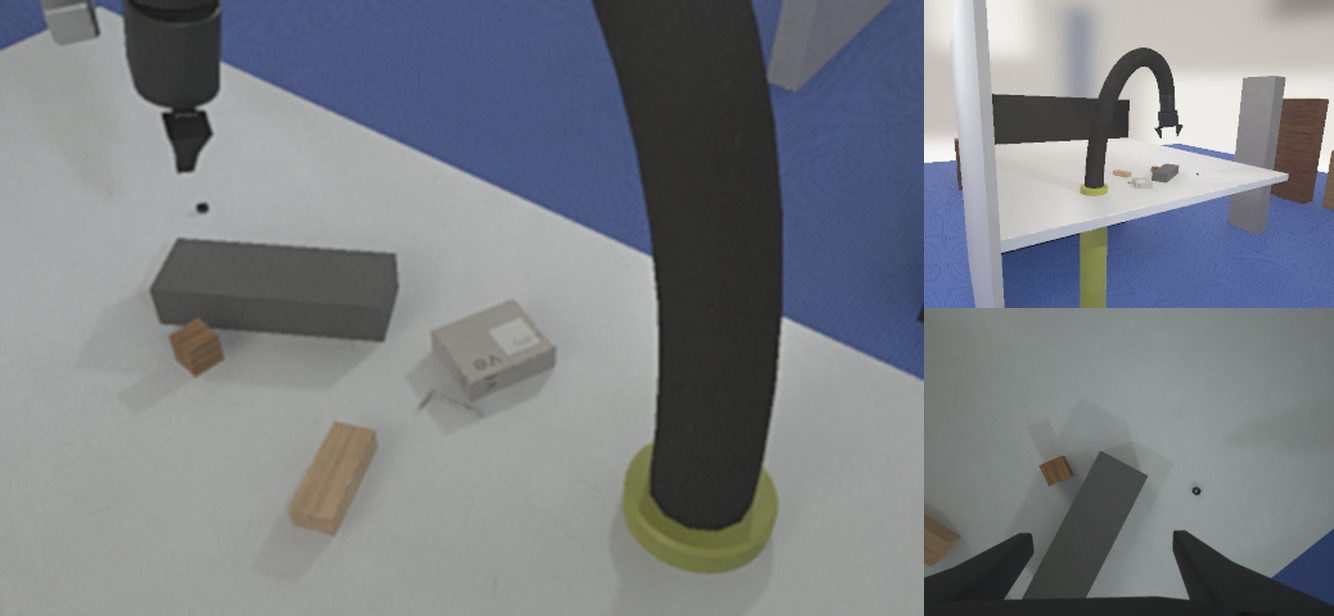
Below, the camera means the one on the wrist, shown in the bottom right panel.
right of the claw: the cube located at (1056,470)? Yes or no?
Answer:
No.
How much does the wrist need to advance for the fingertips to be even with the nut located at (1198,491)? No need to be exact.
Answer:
16 centimeters.
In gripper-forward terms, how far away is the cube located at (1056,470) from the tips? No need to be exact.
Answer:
12 centimeters.
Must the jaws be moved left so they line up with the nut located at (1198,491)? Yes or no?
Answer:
No.
